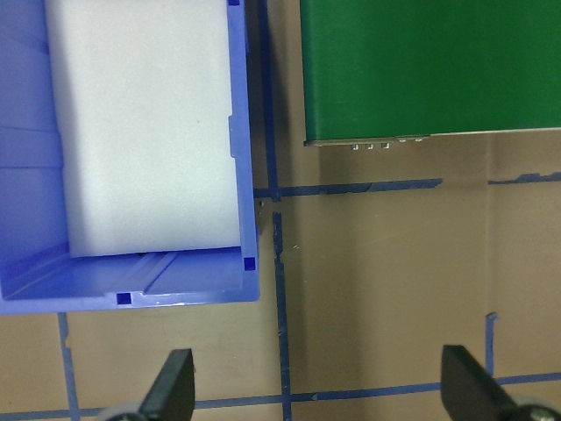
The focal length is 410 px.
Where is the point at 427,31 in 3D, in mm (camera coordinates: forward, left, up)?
(351, -124, 156)

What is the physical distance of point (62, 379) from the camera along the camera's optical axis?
450 millimetres

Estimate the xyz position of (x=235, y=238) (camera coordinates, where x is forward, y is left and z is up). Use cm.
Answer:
(40.3, 4.8, -2.7)

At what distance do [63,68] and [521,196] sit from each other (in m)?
0.483

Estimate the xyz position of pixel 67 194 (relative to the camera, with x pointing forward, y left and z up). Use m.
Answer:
(0.388, 0.207, 0.016)

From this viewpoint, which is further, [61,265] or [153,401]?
[61,265]

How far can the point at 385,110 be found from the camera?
0.357 m

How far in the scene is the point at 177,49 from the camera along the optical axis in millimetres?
380

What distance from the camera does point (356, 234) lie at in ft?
1.450

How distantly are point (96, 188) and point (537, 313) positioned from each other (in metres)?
0.495

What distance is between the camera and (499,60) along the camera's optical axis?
357 mm

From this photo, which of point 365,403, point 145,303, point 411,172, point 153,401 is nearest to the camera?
point 153,401

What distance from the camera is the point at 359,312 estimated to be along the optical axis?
17.85 inches

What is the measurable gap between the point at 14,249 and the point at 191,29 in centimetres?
24.3

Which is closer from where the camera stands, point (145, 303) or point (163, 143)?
point (145, 303)

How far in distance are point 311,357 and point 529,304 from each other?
0.255 m

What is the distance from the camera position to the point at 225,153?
1.294 ft

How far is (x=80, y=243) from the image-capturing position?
393 mm

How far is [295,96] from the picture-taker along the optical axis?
421mm

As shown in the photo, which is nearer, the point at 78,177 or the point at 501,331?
the point at 78,177

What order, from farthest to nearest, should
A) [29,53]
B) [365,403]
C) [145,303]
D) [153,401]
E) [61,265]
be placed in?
[365,403] > [61,265] > [29,53] > [145,303] > [153,401]

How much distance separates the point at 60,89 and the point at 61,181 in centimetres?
8.7

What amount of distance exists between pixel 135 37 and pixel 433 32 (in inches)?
10.60
